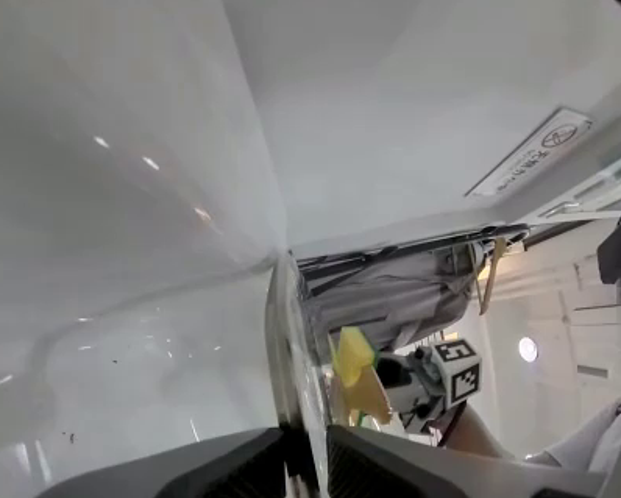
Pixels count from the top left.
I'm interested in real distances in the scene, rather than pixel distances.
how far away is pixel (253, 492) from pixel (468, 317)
They're about 557.1 centimetres apart.
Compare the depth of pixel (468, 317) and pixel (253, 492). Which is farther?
That's pixel (468, 317).
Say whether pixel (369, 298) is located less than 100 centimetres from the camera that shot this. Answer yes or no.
yes
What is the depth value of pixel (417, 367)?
30.8 centimetres from the camera.
